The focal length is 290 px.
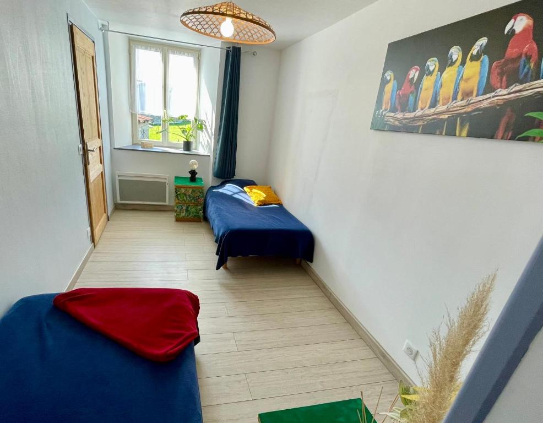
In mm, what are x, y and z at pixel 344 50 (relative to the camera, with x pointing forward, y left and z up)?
(2496, -631, 1393)

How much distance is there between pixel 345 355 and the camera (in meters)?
2.02

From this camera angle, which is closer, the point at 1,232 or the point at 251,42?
the point at 1,232

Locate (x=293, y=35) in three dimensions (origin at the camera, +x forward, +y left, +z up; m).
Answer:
(3.15, -0.24, 1.92)

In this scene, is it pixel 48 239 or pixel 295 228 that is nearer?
pixel 48 239

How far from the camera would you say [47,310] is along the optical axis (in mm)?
1422

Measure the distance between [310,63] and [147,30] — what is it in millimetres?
2121

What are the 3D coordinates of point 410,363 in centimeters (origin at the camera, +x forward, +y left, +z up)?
(175, -84, -92)

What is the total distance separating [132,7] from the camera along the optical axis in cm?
272

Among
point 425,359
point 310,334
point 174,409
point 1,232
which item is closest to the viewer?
point 174,409

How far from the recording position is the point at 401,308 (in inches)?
71.1

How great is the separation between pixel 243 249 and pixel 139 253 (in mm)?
1113

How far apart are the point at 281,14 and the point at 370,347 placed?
2.82 m

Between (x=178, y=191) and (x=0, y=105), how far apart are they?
252 cm

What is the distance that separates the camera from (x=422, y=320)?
1.67 m

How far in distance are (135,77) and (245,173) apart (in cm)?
211

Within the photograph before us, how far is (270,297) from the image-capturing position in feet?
8.50

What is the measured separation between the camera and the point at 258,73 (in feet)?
12.9

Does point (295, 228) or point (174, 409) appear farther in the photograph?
point (295, 228)

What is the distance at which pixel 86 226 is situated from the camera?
2719mm

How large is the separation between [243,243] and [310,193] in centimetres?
89

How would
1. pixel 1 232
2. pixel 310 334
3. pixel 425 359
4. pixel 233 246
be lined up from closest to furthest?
pixel 1 232
pixel 425 359
pixel 310 334
pixel 233 246

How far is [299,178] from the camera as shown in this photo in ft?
10.9
